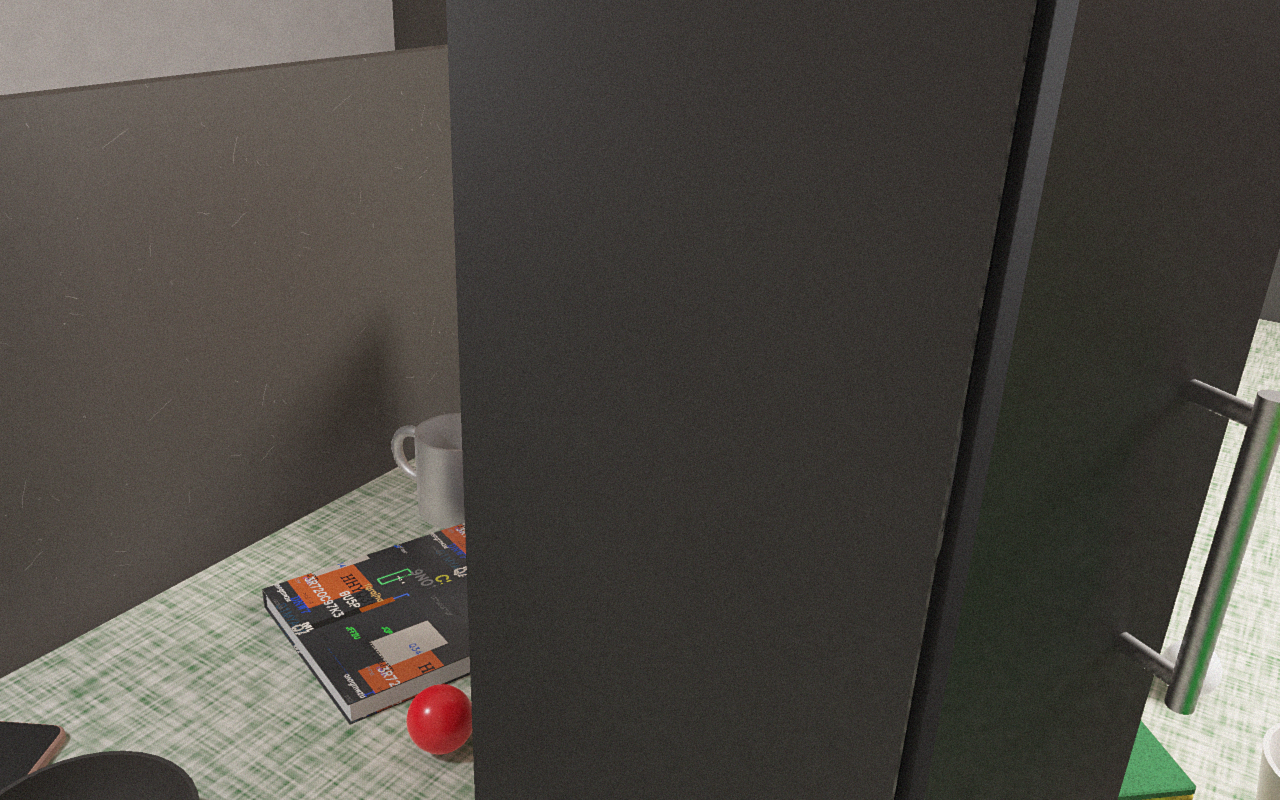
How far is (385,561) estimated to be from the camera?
0.85 m

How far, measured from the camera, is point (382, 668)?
73.6cm

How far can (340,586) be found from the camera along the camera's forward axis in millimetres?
822

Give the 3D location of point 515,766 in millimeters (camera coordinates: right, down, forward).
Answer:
(-59, 174, 510)

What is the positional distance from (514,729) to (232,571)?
453 millimetres

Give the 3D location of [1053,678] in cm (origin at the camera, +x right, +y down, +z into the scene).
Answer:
(16.2, 10.9, 42.2)

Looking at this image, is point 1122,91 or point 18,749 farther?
point 18,749

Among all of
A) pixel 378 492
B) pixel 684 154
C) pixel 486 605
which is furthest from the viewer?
pixel 378 492

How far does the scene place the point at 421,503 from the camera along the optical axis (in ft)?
3.09

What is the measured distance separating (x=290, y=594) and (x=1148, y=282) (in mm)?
654

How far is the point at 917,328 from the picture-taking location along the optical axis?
1.143 ft

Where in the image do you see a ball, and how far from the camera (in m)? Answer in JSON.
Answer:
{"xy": [440, 719], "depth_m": 0.666}

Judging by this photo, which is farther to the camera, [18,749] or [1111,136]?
[18,749]

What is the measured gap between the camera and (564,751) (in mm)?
491

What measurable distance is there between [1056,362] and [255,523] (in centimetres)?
82.4

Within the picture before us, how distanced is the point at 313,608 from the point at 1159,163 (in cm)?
65.3

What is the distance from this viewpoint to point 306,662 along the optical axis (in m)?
0.76

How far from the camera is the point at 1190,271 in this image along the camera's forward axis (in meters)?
0.36
